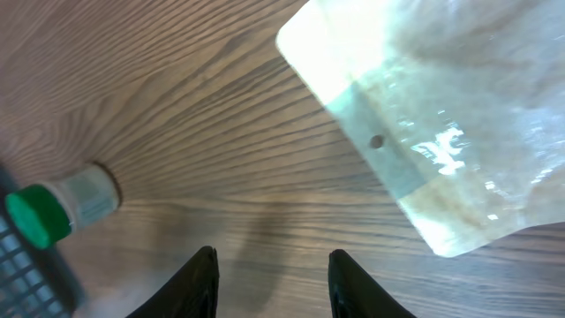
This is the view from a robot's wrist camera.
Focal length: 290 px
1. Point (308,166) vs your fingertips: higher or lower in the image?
higher
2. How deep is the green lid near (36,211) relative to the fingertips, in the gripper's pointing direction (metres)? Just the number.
0.158
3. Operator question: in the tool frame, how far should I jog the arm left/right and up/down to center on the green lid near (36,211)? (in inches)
left by 9.5 and down by 3.7
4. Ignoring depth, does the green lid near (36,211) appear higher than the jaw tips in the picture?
yes
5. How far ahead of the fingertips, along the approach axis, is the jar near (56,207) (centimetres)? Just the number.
17.0
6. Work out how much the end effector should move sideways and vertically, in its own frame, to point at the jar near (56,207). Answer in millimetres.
left by 230 and down by 96
